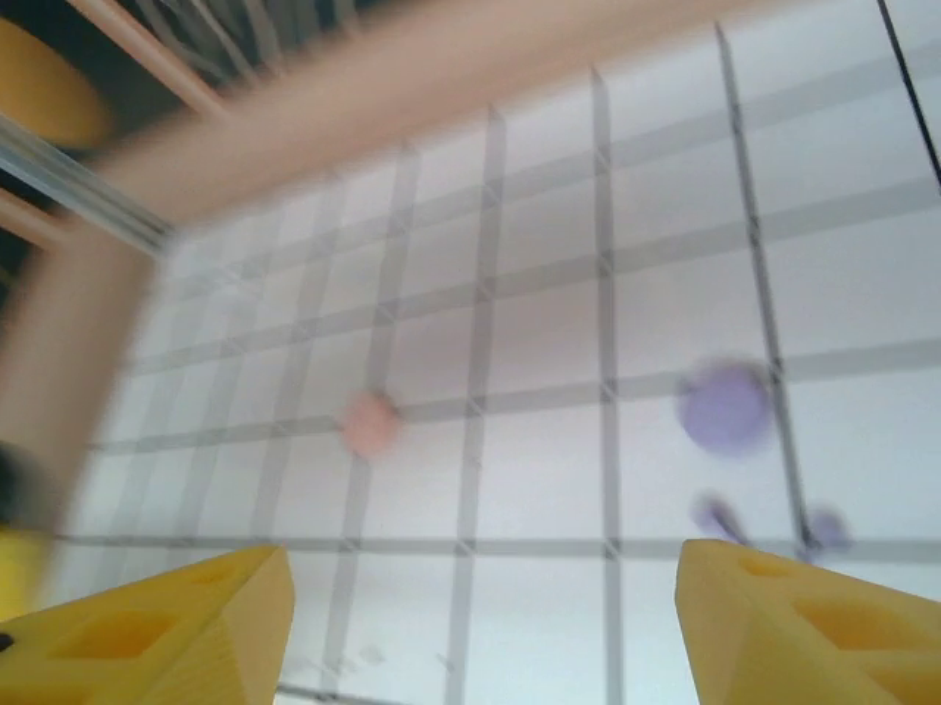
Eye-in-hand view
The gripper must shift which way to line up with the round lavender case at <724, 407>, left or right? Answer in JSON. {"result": "right"}
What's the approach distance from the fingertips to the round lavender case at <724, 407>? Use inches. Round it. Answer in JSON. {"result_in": 8}
